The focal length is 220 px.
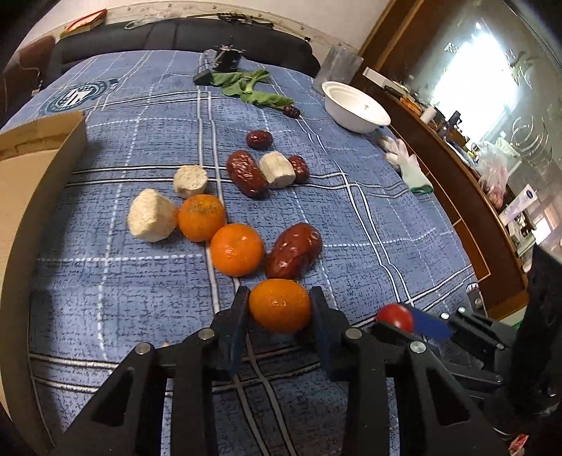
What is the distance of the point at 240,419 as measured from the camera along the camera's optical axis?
0.255 ft

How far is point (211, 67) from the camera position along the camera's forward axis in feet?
1.128

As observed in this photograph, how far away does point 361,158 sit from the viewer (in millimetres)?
290

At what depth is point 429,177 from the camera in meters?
0.595

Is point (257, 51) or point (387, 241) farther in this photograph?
point (257, 51)

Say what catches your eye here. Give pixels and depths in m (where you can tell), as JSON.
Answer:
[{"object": "orange mandarin", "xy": [280, 306], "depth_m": 0.101}, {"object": "cardboard box", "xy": [32, 196]}]

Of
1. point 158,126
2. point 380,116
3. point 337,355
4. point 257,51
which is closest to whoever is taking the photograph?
point 337,355

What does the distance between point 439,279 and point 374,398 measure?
0.771 feet

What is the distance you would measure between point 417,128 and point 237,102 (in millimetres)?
720

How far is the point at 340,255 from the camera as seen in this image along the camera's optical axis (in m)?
0.174

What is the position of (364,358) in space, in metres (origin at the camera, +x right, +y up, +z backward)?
(0.029, -0.043, -0.062)

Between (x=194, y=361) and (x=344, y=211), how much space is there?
0.624 ft

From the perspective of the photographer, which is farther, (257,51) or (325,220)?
(257,51)

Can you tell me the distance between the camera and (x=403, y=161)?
1.055 feet

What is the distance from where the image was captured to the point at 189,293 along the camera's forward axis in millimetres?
115

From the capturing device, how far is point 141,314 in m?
0.096

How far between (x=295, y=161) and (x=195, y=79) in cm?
24.7

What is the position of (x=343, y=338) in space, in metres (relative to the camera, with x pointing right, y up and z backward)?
(0.025, -0.040, -0.075)
